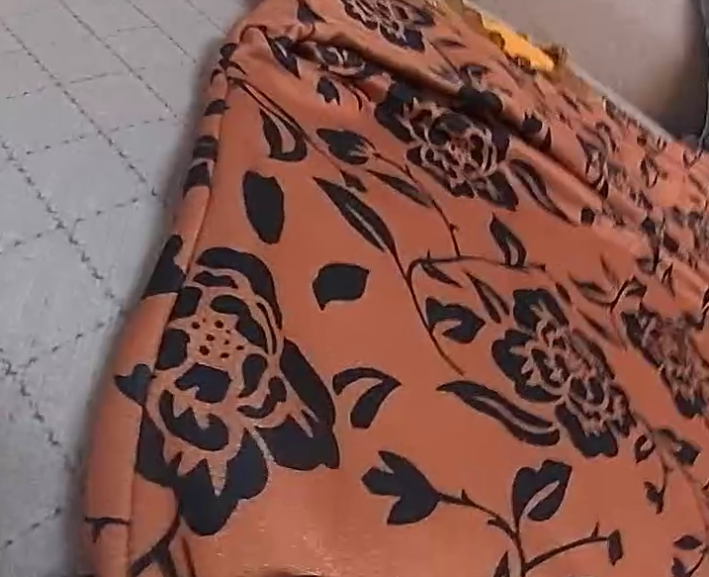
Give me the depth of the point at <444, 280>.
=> 217 millimetres
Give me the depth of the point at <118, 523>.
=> 111 millimetres
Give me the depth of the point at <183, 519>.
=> 119 millimetres
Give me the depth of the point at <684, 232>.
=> 384 millimetres
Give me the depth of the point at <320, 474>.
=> 143 millimetres
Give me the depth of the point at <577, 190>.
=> 318 millimetres
